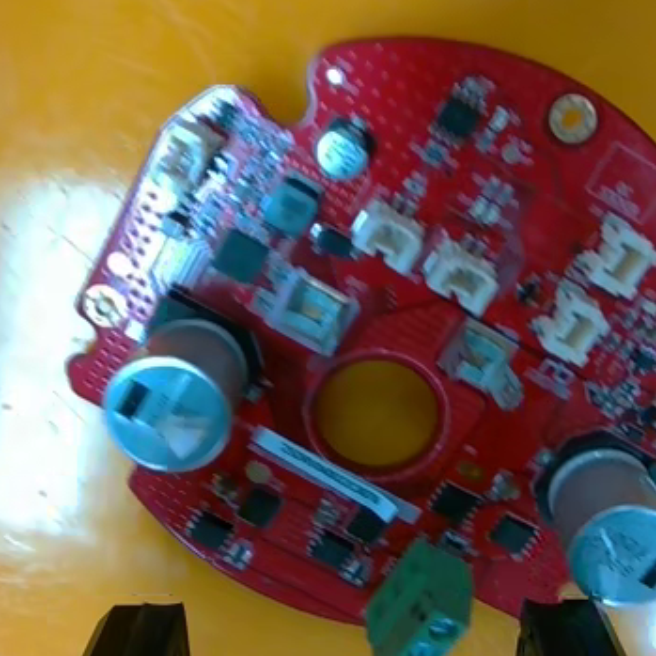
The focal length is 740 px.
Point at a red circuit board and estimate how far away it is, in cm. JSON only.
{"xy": [547, 205], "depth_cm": 9.9}
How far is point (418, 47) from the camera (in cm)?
9.3
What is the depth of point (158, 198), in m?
0.099
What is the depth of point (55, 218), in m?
0.109
